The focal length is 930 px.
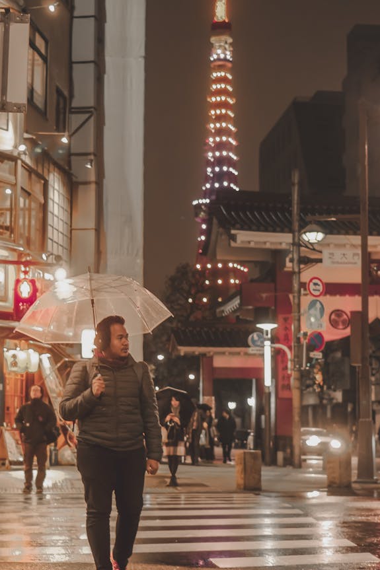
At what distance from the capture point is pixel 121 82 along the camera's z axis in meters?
34.5

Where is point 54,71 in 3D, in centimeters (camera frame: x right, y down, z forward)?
(-455, -719, 3149)

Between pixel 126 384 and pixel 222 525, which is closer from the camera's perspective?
pixel 126 384

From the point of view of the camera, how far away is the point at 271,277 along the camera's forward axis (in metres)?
33.2

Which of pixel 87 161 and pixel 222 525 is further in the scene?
pixel 87 161

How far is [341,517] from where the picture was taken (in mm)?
13976

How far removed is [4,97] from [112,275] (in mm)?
2576

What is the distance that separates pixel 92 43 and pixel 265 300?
11150mm

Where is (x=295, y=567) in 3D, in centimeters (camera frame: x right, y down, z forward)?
(107, 286, 942)

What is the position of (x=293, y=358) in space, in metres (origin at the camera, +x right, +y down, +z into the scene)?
(2.99, 2.15, 27.12)

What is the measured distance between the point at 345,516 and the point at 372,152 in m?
54.9

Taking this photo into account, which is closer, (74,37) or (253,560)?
(253,560)

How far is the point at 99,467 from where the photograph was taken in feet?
23.5

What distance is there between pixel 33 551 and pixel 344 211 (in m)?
26.6

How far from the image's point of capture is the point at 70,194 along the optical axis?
33285mm

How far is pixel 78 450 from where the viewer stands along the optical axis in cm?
727

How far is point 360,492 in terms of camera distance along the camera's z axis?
19.0 metres

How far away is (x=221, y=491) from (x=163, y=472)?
6.07 metres

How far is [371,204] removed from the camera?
3569cm

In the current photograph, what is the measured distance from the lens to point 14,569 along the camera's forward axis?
894cm

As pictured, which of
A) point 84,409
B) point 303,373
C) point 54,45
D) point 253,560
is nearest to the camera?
point 84,409

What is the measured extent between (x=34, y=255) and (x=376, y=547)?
19.6 meters

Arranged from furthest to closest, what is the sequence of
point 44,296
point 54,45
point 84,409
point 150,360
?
point 150,360, point 54,45, point 44,296, point 84,409
